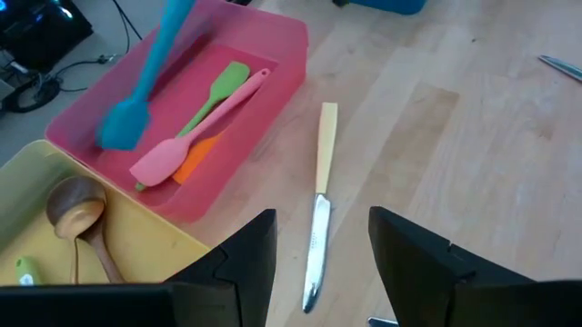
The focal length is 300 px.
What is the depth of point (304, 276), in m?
0.26
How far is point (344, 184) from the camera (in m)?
0.30
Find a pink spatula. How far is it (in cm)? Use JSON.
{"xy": [161, 161], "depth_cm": 32.9}
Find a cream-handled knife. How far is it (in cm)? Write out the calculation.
Pixel: (317, 218)
Edge pixels: (311, 308), (331, 102)
Span in pixels = sqrt((331 - 311)^2 + (308 - 102)^2) = 207 px
Actual span: about 21.2 cm
Depth = focal length * actual span / span in pixels = 300 * 21.2 / 207 = 30.7 cm
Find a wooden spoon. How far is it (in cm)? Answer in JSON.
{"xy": [78, 204], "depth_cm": 28.6}
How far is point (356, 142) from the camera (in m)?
0.32
